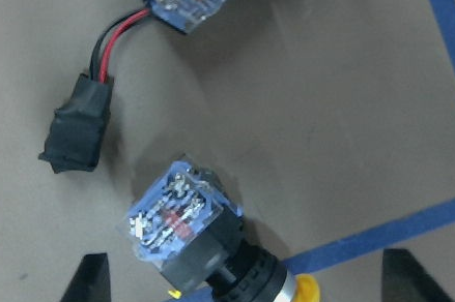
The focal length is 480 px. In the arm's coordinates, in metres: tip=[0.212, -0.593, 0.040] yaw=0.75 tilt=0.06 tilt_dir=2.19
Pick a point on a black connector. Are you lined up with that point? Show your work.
Black connector: at (74, 142)
Where the gripper would land: (239, 251)
Error right in the image ~ -0.062 m
Error up in the image ~ 0.039 m
Image right, in the arm's axes = (cos(yaw), sin(yaw)) = (cos(0.75), sin(0.75)) = (0.732, 0.682)
Image up, in the arm's axes = (-sin(yaw), cos(yaw)) = (-0.682, 0.732)
Move = error right * image right + error up * image up = -0.062 * (0.732, 0.682) + 0.039 * (-0.682, 0.732) = (-0.072, -0.014) m
New position = tip + move = (0.212, -0.593) + (-0.072, -0.014) = (0.140, -0.607) m
Distance to move = sqrt((-0.072)**2 + (-0.014)**2) = 0.073 m
Lined up (within 0.02 m)? 0.073 >= 0.02, so no
